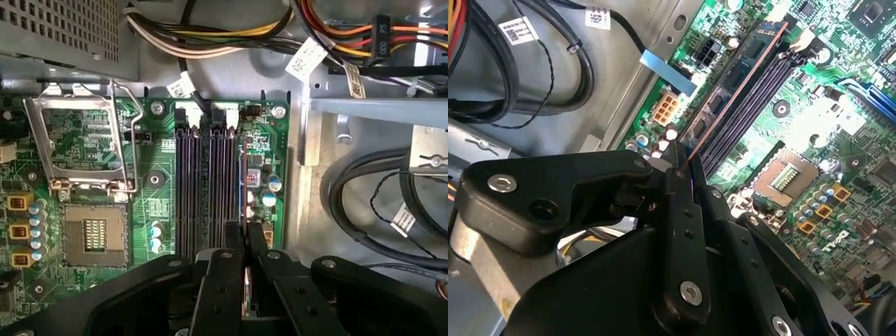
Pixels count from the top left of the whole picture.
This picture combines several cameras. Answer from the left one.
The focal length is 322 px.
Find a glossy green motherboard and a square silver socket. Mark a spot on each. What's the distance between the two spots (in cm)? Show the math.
Glossy green motherboard: pixel (10, 158), depth: about 18.7 cm
Square silver socket: pixel (91, 232), depth: about 20.0 cm
Gap across the image: about 6.4 cm
Depth gap = 20.0 - 18.7 = 1.3 cm
Straight-line distance = sqrt(gap across the image^2 + depth gap^2) = sqrt(6.4^2 + 1.3^2) = 6.5 cm
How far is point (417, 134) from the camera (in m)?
0.152
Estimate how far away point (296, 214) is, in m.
0.215
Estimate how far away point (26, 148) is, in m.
0.192
